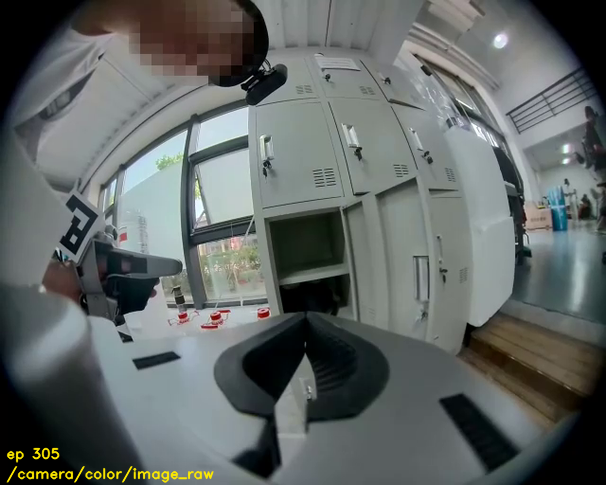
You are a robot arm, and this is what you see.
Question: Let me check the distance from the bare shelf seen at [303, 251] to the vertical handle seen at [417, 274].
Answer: 63 centimetres.

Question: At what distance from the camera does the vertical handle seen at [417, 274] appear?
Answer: 23 centimetres.

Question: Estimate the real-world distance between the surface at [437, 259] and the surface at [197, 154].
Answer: 185 centimetres.

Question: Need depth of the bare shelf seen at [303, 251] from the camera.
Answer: 82 centimetres.

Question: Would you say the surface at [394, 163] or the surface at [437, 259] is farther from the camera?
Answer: The surface at [394, 163].

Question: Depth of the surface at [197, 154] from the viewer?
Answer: 111 centimetres.

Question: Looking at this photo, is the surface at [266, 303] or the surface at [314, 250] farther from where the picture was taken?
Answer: The surface at [266, 303].

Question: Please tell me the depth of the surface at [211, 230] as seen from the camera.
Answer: 112 centimetres.

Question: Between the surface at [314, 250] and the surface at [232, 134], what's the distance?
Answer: 149 centimetres.

